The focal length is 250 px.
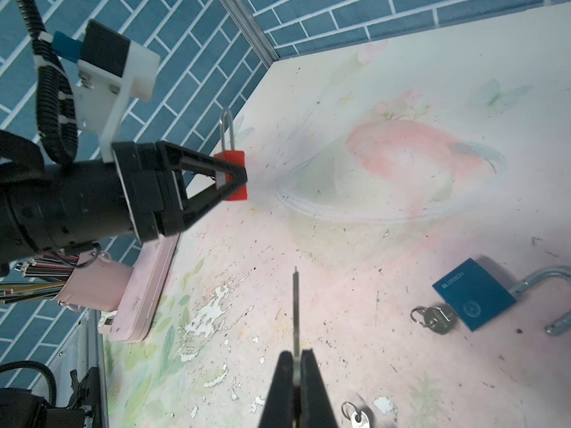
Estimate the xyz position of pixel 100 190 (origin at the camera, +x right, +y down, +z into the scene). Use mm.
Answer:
(-128, -15, 177)

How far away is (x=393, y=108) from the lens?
0.32m

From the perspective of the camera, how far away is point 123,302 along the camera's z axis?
1.502ft

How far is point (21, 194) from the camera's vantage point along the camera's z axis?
15.7 centimetres

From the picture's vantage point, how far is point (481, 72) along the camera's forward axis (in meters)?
0.27

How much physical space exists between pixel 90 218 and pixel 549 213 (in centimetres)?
33.1

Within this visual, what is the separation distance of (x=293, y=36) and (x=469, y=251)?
1.941ft

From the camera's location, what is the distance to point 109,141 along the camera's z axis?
7.38 inches

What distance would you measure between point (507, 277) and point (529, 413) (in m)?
0.08

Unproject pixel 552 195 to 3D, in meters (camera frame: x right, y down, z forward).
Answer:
(0.203, -0.014, 0.181)

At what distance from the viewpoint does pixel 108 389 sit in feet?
1.36

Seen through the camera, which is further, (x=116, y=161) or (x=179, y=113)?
(x=179, y=113)

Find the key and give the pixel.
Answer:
(296, 308)

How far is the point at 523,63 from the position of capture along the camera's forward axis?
24.5 cm

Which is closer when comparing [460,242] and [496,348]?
[496,348]

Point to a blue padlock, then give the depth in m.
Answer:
(475,295), 0.170 m

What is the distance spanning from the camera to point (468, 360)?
0.17 m

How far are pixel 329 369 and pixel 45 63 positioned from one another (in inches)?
11.88

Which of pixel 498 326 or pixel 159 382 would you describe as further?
pixel 159 382
